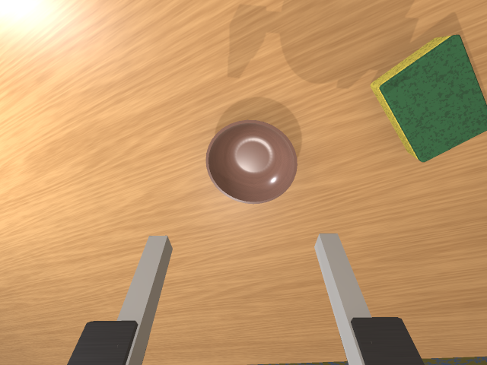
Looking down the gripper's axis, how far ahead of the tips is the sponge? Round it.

10cm.

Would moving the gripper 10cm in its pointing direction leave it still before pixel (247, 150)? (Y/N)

Y.

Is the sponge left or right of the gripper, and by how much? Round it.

Right 16cm.

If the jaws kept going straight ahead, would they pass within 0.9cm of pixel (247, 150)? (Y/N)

N.

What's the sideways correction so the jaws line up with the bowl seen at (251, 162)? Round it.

Right 1cm.

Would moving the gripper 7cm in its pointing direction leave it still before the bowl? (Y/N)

Y.

